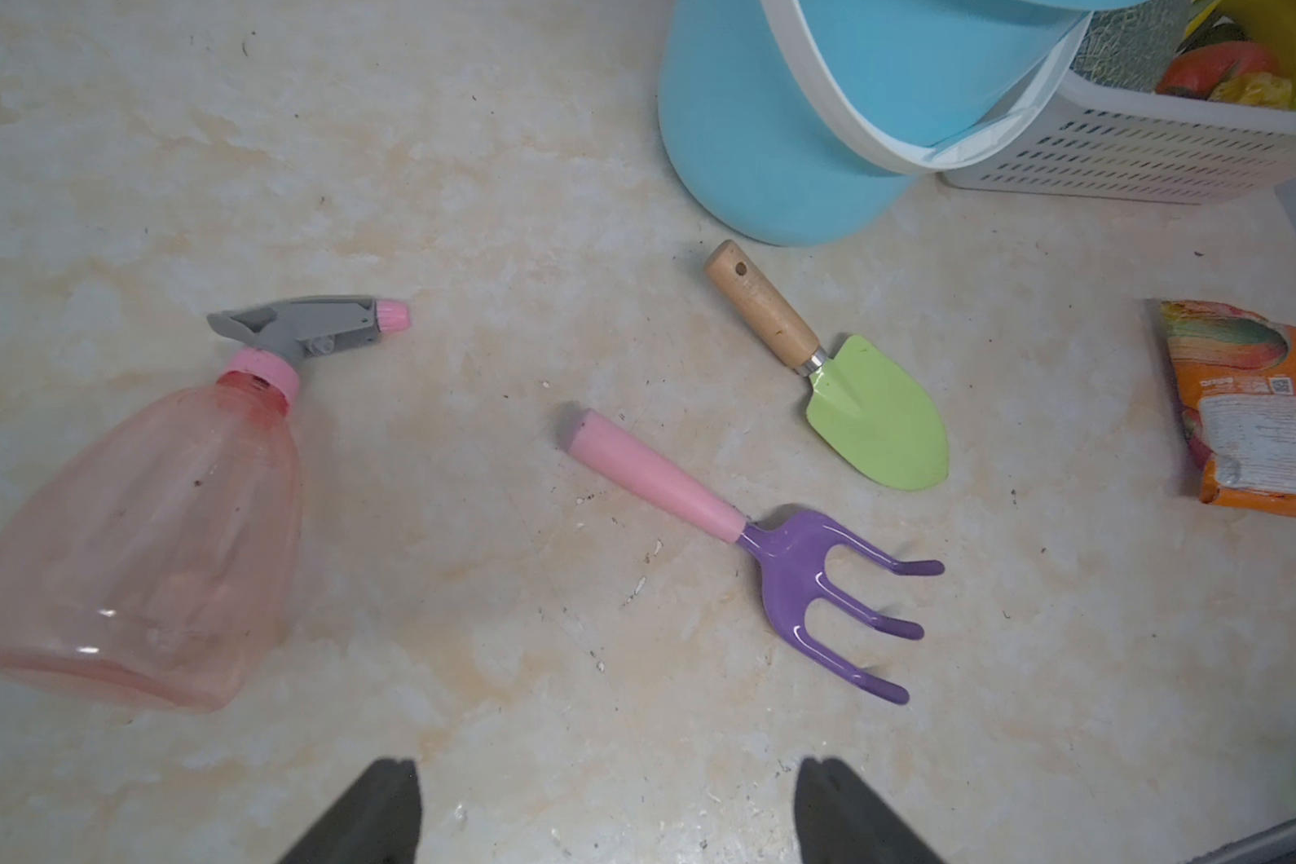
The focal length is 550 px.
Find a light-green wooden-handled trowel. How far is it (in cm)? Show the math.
Position in the image: (875, 416)
Edge pixels: (708, 258), (943, 479)
Apparent size = sqrt((943 - 708)**2 + (479 - 258)**2) = 323 px
Actual size ~ 18.9 cm
Depth = focal length * actual size / apparent size = 550 * 18.9 / 323 = 32.2 cm
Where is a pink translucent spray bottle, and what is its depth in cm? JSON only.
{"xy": [125, 588], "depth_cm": 17.2}
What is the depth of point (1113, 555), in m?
0.35
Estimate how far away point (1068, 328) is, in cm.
38.9
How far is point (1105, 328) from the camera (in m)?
0.40
